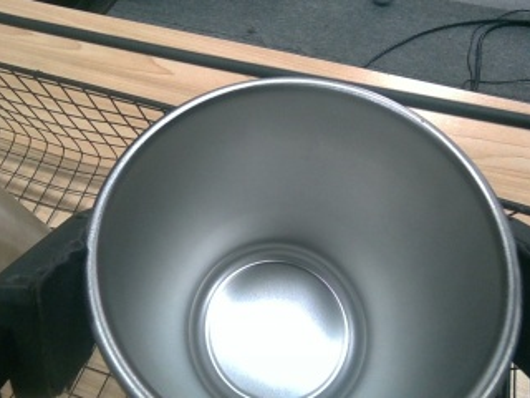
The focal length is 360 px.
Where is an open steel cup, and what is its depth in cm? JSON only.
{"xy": [302, 249], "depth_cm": 11.4}
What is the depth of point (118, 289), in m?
0.074
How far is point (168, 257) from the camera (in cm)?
9.2
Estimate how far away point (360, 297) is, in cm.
10.3
